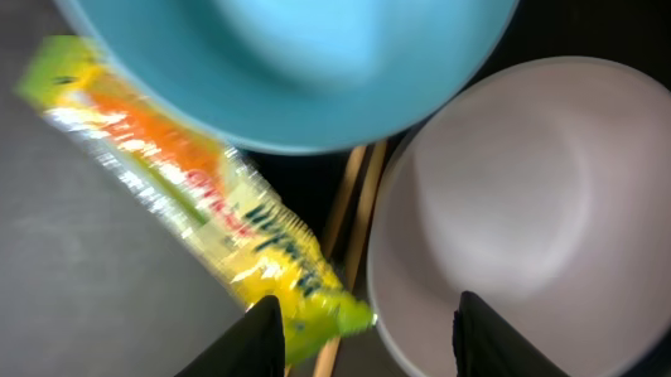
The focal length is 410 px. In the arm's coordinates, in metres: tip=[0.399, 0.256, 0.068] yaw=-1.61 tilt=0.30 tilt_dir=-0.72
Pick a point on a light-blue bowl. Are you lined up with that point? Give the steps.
Light-blue bowl: at (134, 0)
Spot straight below the gripper: (328, 231)
Error right in the image ≈ -0.056 m
Error up in the image ≈ 0.079 m
Image right, in the arm's axes = (cos(yaw), sin(yaw)) = (cos(-1.61), sin(-1.61)) = (-0.039, -0.999)
Image up, in the arm's axes = (-sin(yaw), cos(yaw)) = (0.999, -0.039)
Move = error right · image right + error up · image up = -0.056 · (-0.039, -0.999) + 0.079 · (0.999, -0.039) = (0.081, 0.053) m
Target = tip + move = (0.399, 0.256) + (0.081, 0.053) = (0.480, 0.309) m
Distance to move = √(0.081² + 0.053²) = 0.097 m
Lined up (within 0.02 m)? 0.097 ≥ 0.02, so no
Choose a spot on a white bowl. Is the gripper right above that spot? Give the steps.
White bowl: at (544, 213)
Spot straight below the gripper: (328, 231)
Error right in the image ≈ 0.094 m
Error up in the image ≈ 0.004 m
Image right, in the arm's axes = (cos(yaw), sin(yaw)) = (cos(-1.61), sin(-1.61)) = (-0.039, -0.999)
Image up, in the arm's axes = (-sin(yaw), cos(yaw)) = (0.999, -0.039)
Move = error right · image right + error up · image up = 0.094 · (-0.039, -0.999) + 0.004 · (0.999, -0.039) = (0.000, -0.094) m
Target = tip + move = (0.399, 0.256) + (0.000, -0.094) = (0.399, 0.162) m
Distance to move = √(0.000² + (-0.094)²) = 0.094 m
Lined up (within 0.02 m)? 0.094 ≥ 0.02, so no
